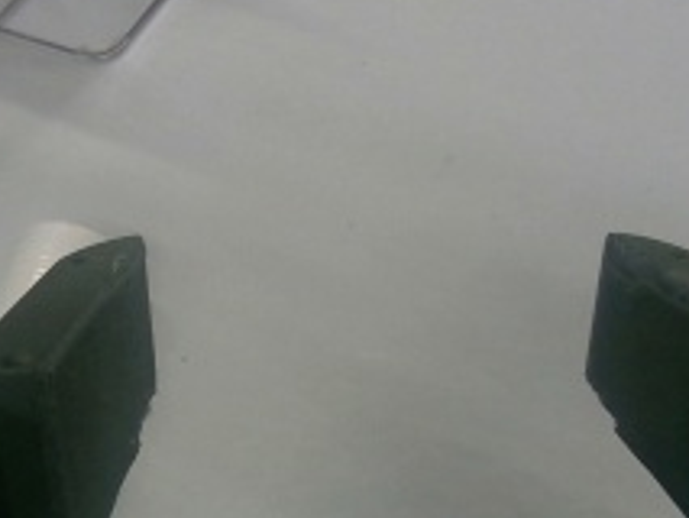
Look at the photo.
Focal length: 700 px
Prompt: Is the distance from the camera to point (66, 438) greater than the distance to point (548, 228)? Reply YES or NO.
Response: NO

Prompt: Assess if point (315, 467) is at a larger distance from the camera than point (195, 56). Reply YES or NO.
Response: NO

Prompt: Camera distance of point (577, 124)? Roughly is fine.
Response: 7 inches

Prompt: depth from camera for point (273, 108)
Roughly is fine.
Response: 8 inches

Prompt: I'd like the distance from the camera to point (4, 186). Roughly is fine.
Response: 7 inches

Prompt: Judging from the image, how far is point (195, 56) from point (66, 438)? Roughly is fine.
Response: 6 inches

